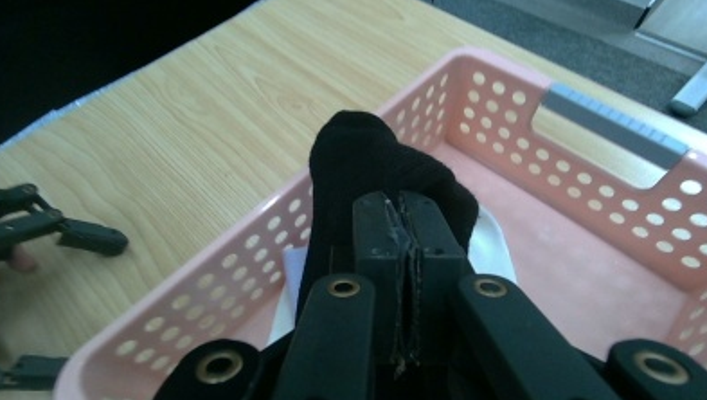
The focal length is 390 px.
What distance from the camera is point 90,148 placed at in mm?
345

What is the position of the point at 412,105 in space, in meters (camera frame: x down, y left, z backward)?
(-0.062, -0.039, -0.255)

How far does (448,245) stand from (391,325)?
0.020m

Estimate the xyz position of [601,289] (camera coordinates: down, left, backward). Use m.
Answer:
(0.057, -0.158, -0.246)

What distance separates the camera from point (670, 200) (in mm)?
218

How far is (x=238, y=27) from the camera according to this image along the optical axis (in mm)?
428

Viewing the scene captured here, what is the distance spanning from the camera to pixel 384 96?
1.169ft

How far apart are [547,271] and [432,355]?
0.684ft

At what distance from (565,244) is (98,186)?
1.187 feet

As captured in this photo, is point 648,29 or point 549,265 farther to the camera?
point 648,29

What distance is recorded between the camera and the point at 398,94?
24.1cm

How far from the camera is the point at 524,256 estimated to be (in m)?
0.262

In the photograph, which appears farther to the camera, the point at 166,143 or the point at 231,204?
the point at 166,143

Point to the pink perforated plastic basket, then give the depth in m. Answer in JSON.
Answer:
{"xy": [608, 197], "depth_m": 0.245}

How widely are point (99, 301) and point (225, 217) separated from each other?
0.101 metres

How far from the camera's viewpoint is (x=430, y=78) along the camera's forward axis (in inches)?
9.83

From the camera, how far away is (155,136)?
1.140 feet
